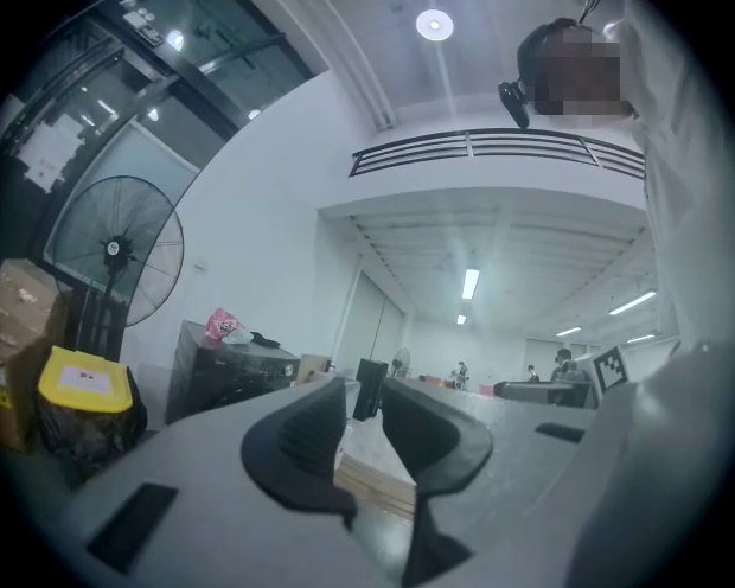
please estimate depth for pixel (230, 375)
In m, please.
It's 0.631 metres away.
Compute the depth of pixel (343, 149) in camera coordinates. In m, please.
I'd say 2.164 metres.
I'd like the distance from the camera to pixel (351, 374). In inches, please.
135.0 inches.
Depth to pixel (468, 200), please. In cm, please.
Around 134.3 centimetres.
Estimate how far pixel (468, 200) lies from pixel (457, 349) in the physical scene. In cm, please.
555.3 centimetres
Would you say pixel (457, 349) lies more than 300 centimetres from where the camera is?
Yes.
